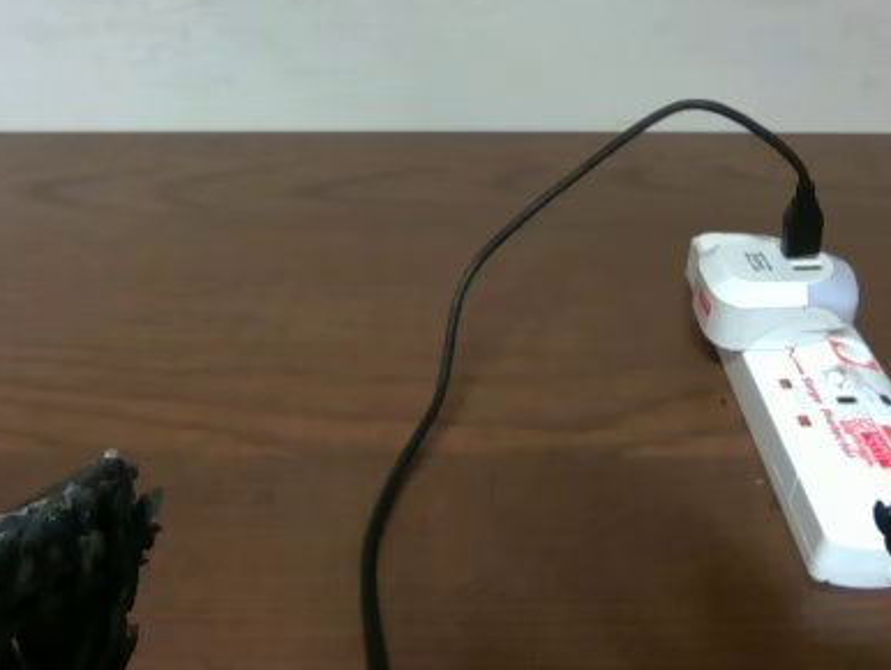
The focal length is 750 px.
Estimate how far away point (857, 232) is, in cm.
46.8
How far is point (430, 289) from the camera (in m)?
0.420
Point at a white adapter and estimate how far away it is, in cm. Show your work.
Location: (832, 419)
Endpoints: (751, 431), (882, 373)
Apparent size = √((882 − 751)² + (431 − 373)²) = 143 px
True size ≈ 6.3 cm
Depth = focal length × true size / apparent size = 750 × 6.3 / 143 = 33.0 cm
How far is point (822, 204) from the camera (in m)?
0.500
